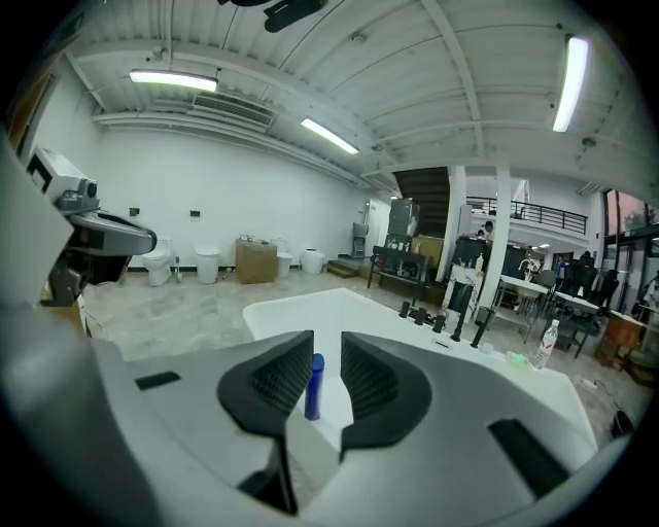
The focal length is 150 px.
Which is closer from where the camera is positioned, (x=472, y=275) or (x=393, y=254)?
(x=472, y=275)

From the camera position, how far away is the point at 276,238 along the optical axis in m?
3.329

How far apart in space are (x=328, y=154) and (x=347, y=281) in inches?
117.95

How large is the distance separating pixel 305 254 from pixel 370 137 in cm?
269.7

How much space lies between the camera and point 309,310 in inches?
36.21

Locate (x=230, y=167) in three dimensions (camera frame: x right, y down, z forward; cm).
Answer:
(-186.6, -175.3, 241.4)

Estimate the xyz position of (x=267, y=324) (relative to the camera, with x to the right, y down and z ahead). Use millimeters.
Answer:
(-316, 338, 740)

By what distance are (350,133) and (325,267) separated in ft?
10.019

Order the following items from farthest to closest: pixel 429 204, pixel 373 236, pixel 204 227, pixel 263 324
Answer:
pixel 373 236, pixel 429 204, pixel 204 227, pixel 263 324

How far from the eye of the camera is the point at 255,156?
8.659ft

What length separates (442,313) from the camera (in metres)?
1.952

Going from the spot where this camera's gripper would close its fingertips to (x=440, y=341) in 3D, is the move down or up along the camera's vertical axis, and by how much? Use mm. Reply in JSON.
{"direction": "down", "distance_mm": 347}

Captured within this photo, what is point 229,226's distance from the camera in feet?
8.791

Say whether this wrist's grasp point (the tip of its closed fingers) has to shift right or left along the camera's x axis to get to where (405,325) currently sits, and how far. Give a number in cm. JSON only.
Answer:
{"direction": "right", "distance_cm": 42.1}

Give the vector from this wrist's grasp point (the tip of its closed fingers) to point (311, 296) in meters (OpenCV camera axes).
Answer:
(-0.101, 0.185, 0.858)

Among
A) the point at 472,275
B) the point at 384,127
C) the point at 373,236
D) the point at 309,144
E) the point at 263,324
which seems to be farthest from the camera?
the point at 373,236

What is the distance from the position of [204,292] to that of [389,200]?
628.0cm

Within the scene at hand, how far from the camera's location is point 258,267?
243.6cm

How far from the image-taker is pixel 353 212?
4602 mm

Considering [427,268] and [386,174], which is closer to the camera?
[427,268]

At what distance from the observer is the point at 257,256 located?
2383 mm

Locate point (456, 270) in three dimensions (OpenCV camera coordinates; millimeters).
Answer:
(1828, 154, 1851)

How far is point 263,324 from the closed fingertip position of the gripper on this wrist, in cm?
75.3

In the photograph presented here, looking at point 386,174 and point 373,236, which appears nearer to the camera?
point 386,174

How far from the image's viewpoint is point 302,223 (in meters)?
3.645

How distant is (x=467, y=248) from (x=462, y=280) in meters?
0.814

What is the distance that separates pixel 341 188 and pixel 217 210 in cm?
311.6
